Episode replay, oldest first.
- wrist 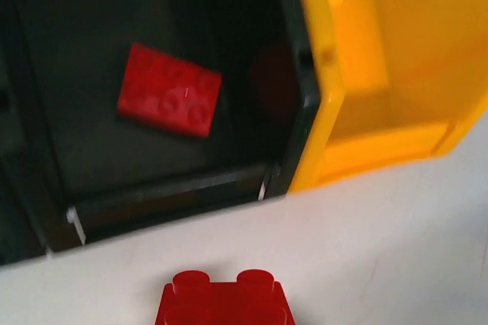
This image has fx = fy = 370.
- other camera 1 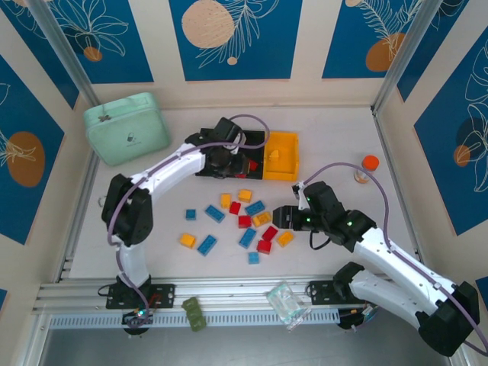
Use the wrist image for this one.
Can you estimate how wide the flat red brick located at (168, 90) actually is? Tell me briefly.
4.8 centimeters
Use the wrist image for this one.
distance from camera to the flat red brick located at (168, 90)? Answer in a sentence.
The flat red brick located at (168, 90) sits about 18.5 centimeters away.
